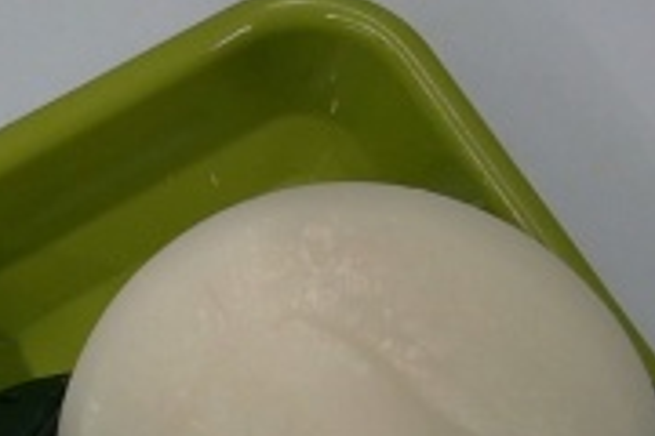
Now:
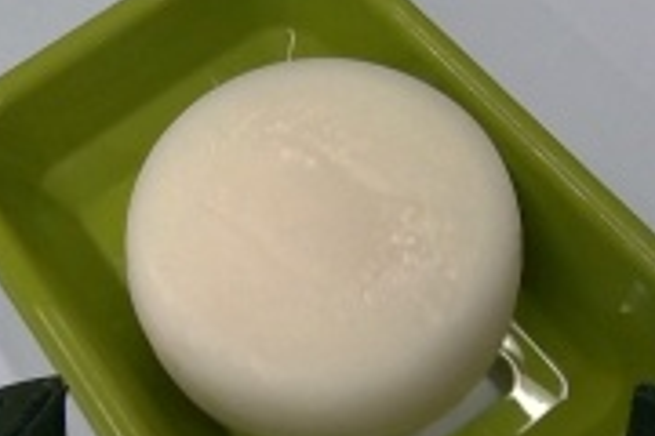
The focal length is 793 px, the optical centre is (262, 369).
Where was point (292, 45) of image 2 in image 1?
[328, 149]
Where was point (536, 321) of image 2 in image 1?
out of view
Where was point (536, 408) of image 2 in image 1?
out of view
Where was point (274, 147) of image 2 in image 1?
[310, 381]
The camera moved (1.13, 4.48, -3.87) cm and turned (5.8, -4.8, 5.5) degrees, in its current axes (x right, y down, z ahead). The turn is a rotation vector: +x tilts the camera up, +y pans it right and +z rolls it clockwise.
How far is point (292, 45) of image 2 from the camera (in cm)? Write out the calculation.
Match in image 1: (328, 149)
Lens distortion: small
Without the rotation = (328, 149) rotated by (-5.8, 4.8, -5.5) degrees = (376, 223)
Parallax in y = 223 - 45 = 178 px
Pixels from centre = 223 - 369 = -146 px
Depth = (focal length * move down - pixels from centre * move ahead) / parallax = (793 * 4.48 - (-146) * (-3.87)) / 178 = (3552.64 - 565.02) / 178 = 2987.62 / 178 = 16.8 cm
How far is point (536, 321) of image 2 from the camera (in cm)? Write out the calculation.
Match in image 1: out of view, so can't triangulate
Depth by eye ≈ 14.9 cm
